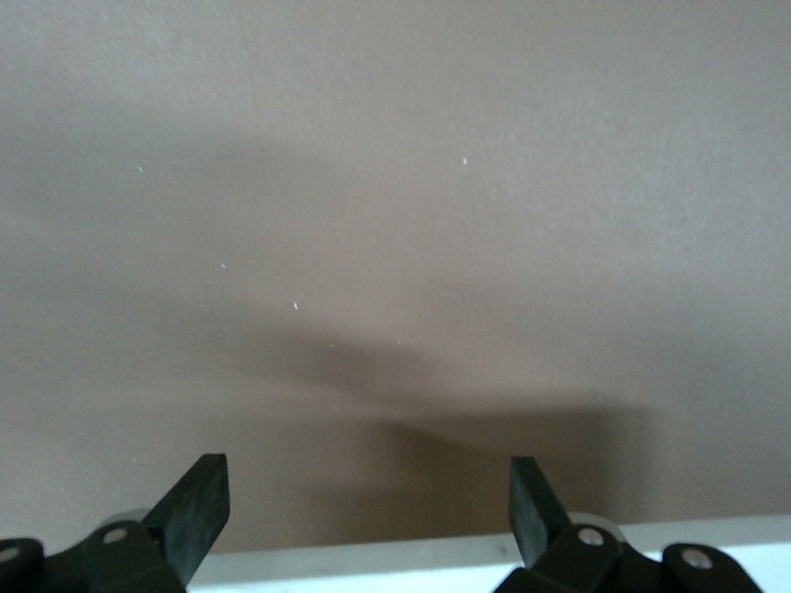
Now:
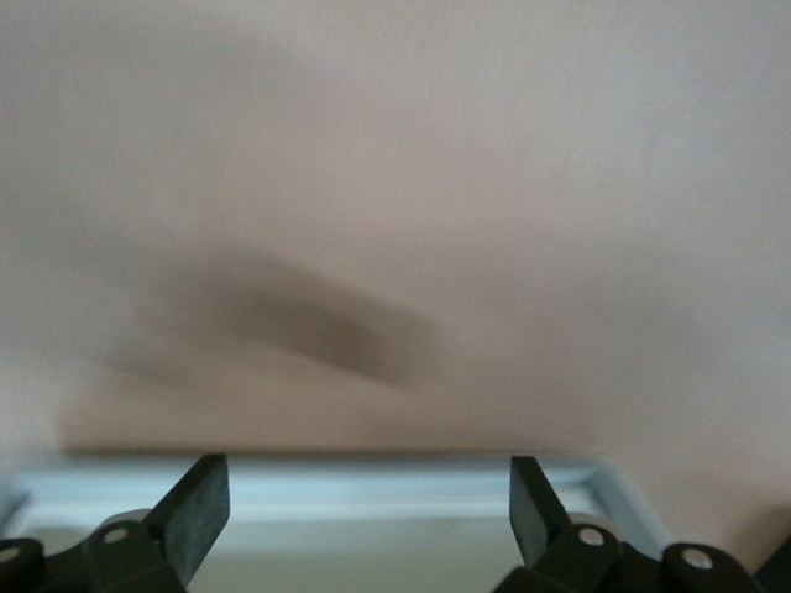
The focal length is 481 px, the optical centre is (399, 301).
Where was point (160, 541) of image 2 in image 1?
on the gripper
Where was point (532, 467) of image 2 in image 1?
on the gripper
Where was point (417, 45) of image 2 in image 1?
[508, 375]
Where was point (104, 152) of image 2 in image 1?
[287, 463]
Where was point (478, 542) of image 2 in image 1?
out of view
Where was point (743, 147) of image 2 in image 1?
[771, 409]
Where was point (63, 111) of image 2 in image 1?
[262, 441]
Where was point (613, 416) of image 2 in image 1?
out of view
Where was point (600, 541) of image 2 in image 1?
on the gripper
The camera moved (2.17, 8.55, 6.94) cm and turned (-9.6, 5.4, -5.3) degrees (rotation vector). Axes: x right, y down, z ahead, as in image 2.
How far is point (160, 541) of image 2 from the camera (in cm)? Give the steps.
In image 1: it moves with the camera, so can't triangulate
Estimated depth ≈ 11.1 cm
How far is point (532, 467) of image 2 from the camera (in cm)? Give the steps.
In image 1: it moves with the camera, so can't triangulate
Estimated depth ≈ 13.9 cm
